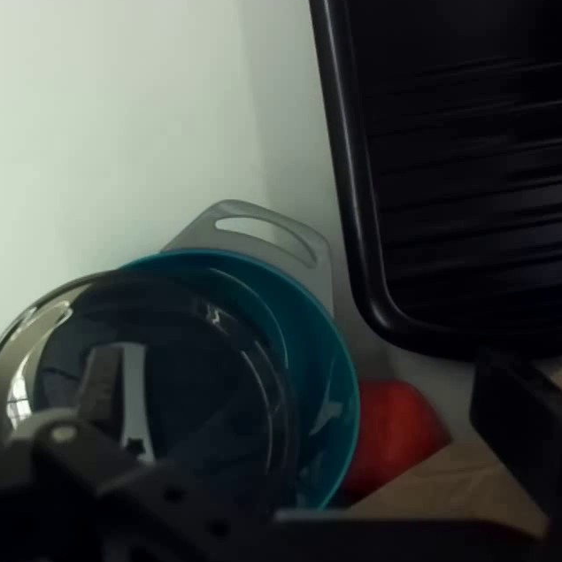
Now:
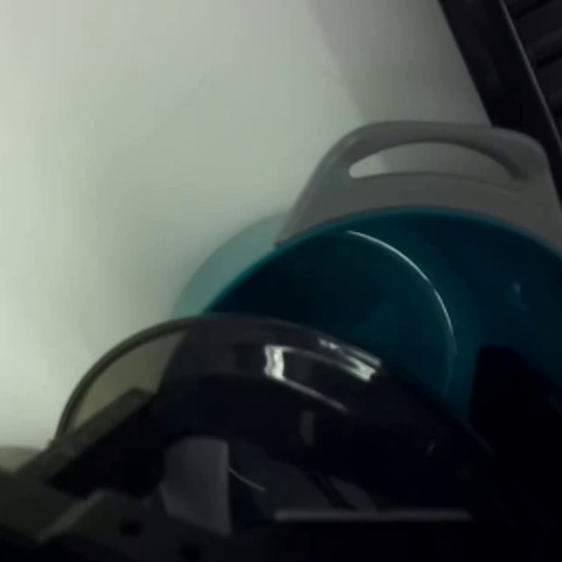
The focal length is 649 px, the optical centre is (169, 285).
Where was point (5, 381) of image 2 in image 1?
out of view
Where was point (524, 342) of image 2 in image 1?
[314, 377]
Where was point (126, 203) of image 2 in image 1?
[93, 210]
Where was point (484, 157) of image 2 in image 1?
[298, 242]
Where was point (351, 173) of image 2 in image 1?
[216, 224]
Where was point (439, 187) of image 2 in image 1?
[265, 250]
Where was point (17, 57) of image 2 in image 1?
[52, 89]
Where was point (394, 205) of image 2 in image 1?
[235, 252]
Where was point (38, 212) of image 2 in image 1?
[31, 197]
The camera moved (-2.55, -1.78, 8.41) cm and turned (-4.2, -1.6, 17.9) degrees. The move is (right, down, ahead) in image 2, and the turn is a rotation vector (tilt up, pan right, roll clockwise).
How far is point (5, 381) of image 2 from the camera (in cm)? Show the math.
In image 1: out of view, so can't triangulate
Estimated depth ≈ 22.6 cm
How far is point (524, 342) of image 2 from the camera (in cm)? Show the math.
In image 1: (314, 377)
Lens distortion: small
Without the rotation = (314, 377) rotated by (4.2, 1.6, -17.9) degrees = (346, 278)
Shift in x = 346 - 524 = -178 px
Pixels from centre = 346 - 169 = 177 px
Depth = (focal length · move right - pixels from centre · move ahead) / shift = (649 · (-2.55) - 177 · 8.41) / (-178) = (-1654.95 - 1488.57) / (-178) = -3143.52 / (-178) = 17.7 cm
